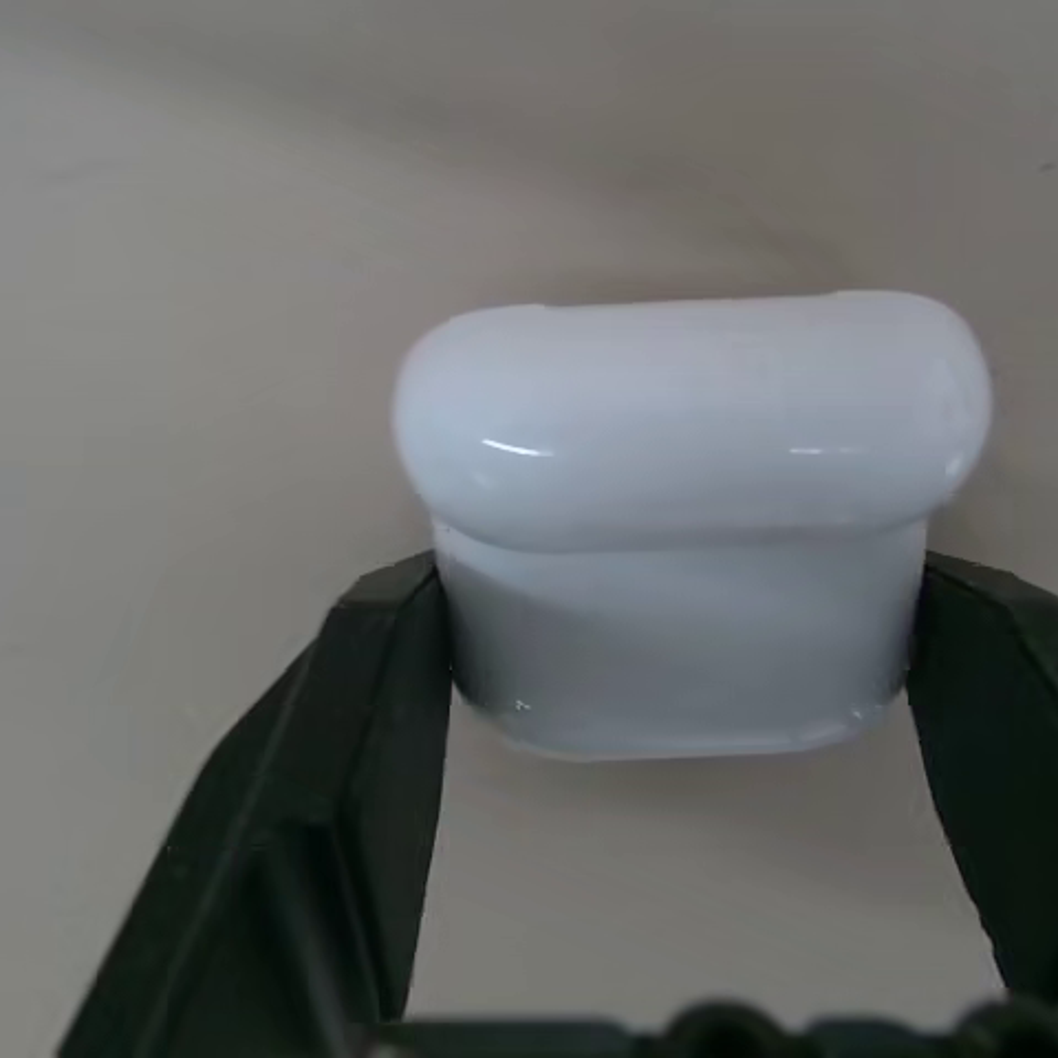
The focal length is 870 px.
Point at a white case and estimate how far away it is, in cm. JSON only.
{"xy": [688, 505], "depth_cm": 7.2}
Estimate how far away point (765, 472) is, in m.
0.071
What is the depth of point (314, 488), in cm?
9.4
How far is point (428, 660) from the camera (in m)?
0.088
